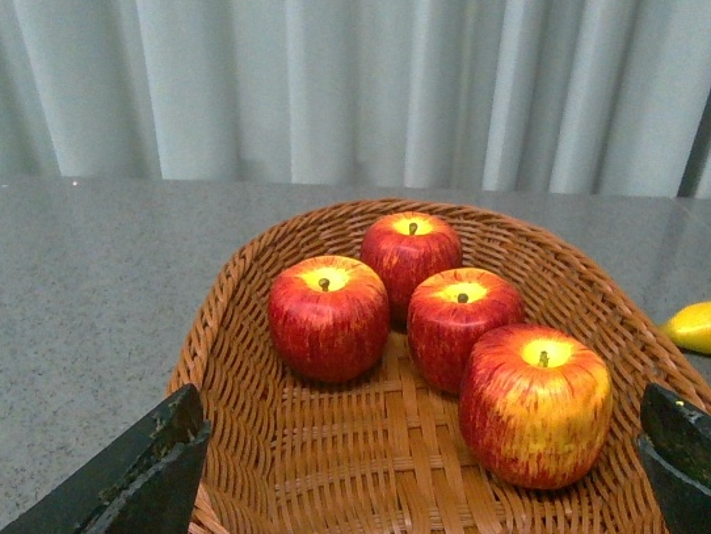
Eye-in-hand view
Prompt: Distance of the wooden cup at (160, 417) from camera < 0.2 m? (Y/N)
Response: no wooden cup in this image

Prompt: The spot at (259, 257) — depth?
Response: 0.349 m

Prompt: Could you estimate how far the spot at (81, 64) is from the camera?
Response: 0.627 m

